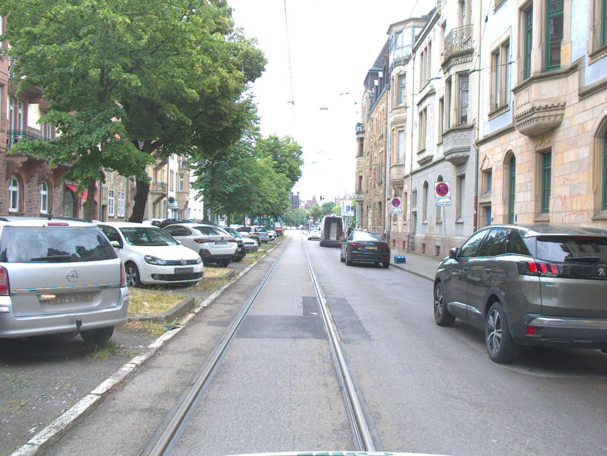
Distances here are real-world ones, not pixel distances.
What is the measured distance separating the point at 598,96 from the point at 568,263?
9608 mm

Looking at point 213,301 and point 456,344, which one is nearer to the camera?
point 456,344

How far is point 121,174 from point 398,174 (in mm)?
30161

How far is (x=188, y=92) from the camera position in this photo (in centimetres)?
1348

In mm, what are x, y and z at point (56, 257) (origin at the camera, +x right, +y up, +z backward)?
(-2582, -289, -6454)

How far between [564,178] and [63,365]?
44.8ft

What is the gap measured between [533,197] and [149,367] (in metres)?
14.4

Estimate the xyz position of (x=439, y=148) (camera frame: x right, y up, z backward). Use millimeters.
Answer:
(6711, 3769, -30143)

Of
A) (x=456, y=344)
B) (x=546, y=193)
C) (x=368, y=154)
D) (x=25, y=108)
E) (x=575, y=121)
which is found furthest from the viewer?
(x=368, y=154)

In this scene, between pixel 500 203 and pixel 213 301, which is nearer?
pixel 213 301

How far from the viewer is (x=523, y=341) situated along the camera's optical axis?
6.85 metres

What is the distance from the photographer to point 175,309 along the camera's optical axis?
9.53m

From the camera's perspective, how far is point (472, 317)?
839 centimetres

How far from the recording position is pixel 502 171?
20.9 metres

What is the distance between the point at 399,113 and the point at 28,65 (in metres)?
30.0

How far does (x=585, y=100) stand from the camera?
14791 millimetres

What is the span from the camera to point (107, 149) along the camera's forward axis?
36.4ft

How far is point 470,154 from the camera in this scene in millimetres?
24709

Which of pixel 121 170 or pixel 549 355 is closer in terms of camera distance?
pixel 549 355

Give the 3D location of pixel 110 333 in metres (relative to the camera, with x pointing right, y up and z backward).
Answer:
(-2.34, -1.22, -7.48)

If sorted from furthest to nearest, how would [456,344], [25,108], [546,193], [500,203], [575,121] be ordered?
[25,108]
[500,203]
[546,193]
[575,121]
[456,344]

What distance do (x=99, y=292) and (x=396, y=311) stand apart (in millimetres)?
6003

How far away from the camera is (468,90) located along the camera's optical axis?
25.0 meters
